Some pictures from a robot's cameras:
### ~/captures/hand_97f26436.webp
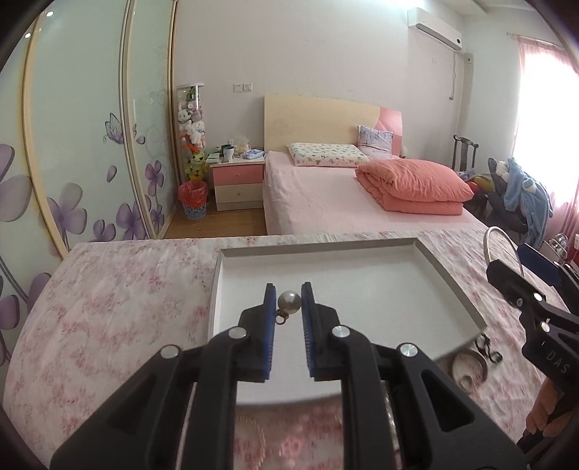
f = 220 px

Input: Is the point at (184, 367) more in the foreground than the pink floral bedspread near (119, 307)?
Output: yes
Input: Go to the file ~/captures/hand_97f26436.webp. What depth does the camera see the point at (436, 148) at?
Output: 225.3 cm
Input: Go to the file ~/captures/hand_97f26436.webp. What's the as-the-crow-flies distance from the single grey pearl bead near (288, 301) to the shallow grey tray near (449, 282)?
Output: 28.0 cm
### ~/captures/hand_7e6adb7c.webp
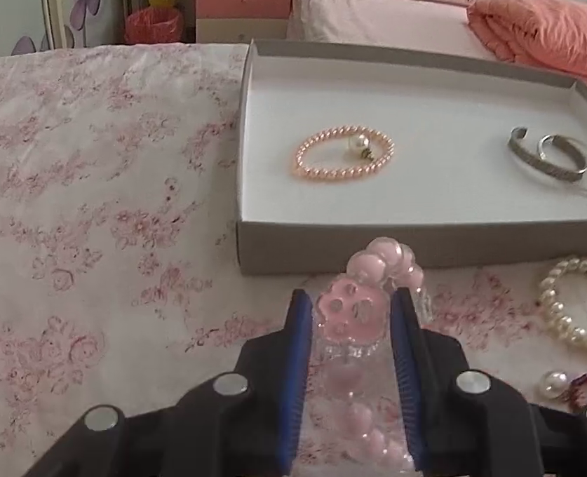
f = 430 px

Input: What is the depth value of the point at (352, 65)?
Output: 33.3 cm
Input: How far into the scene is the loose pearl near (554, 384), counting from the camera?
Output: 15.7 cm
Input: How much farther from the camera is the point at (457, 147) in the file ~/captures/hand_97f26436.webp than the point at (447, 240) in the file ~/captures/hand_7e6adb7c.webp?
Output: 165.9 cm
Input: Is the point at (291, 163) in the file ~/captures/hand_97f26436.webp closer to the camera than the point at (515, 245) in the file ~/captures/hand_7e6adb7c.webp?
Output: no
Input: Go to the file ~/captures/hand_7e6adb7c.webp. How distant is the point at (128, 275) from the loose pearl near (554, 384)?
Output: 20.2 cm
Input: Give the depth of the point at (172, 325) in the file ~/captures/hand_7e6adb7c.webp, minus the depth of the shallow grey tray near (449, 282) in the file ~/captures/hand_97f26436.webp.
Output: -7.9 cm
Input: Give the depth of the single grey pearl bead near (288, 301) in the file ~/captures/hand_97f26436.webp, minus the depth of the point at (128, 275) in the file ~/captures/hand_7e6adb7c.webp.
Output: -8.2 cm
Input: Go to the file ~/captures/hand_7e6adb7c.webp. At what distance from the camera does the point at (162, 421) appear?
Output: 7.7 cm
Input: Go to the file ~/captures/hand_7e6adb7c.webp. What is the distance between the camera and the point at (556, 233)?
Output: 19.6 cm
